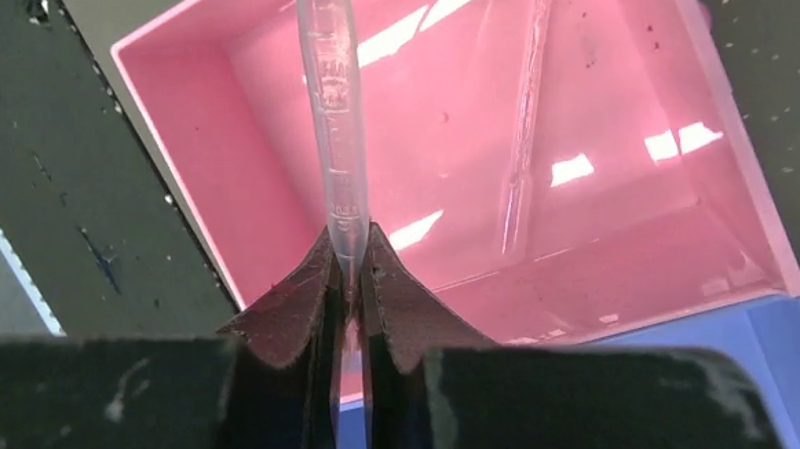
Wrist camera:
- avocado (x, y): Not in the image
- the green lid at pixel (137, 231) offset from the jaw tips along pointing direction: No green lid in view
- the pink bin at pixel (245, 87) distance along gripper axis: 10.5cm
